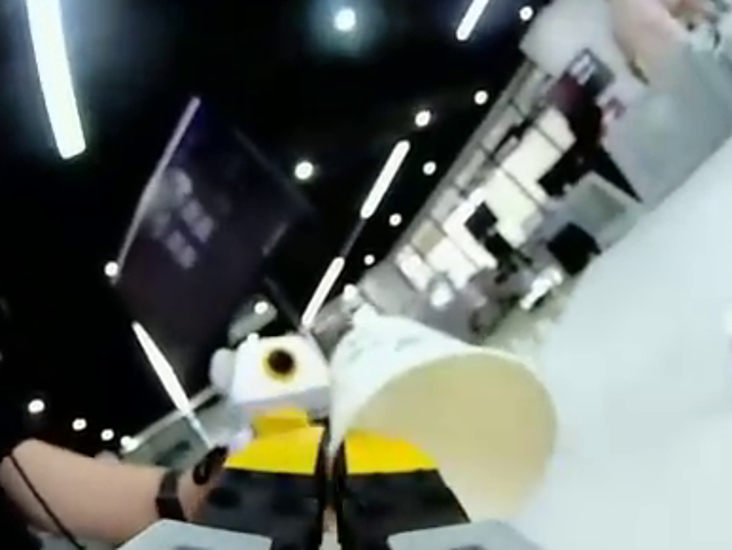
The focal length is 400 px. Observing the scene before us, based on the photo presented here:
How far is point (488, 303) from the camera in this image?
5.320 metres

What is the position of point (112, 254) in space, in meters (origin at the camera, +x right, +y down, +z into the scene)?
(-2.134, -0.154, 2.918)

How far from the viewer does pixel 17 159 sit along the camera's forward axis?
166.1cm

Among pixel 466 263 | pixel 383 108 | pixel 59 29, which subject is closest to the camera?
pixel 59 29

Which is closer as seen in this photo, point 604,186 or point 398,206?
point 604,186

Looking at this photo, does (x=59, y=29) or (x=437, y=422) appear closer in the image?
(x=437, y=422)

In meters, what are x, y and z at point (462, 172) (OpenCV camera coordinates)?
(1.460, -1.503, 5.761)

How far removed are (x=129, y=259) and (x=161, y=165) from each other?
0.901ft

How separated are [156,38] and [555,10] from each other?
444.9 cm

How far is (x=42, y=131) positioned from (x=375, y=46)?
2656 millimetres

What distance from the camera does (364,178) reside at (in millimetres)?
4648

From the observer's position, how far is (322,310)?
6.373 m

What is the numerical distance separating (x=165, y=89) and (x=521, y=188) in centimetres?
467.6

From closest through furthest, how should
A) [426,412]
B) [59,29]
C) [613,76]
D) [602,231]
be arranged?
[426,412] < [59,29] < [602,231] < [613,76]

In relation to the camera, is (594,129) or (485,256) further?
(485,256)

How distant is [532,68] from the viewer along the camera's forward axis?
4805 millimetres

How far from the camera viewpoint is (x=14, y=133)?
152.3cm

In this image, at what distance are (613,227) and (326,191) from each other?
3204mm

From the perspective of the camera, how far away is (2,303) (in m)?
2.293

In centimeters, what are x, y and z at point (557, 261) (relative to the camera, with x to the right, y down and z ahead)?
(228.0, -13.1, 441.3)

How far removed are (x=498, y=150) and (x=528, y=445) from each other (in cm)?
594.0

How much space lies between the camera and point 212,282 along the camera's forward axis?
2.506 feet

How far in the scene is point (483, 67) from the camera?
4.309 metres
